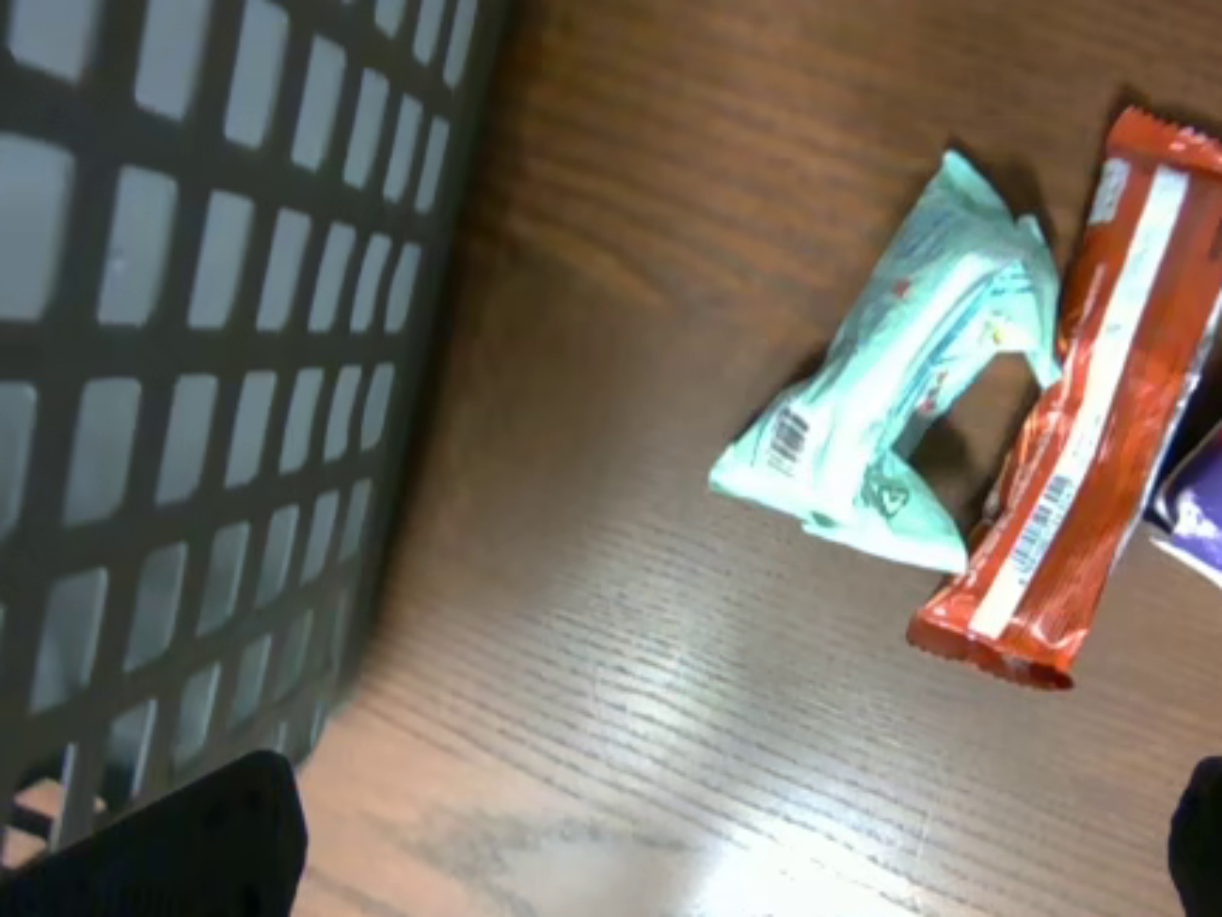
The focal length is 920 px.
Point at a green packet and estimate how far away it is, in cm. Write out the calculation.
Position in the image: (958, 300)
Opposite edges: (823, 538), (1043, 241)
Size in pixels = sqrt((1043 - 823)**2 + (538 - 241)**2) = 370 px
True size ~ 10.7 cm
Depth = focal length * true size / size in pixels = 920 * 10.7 / 370 = 26.6 cm
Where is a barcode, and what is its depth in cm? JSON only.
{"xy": [788, 427], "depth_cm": 27.0}
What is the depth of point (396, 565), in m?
0.334
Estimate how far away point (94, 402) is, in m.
0.151
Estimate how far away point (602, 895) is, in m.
0.338
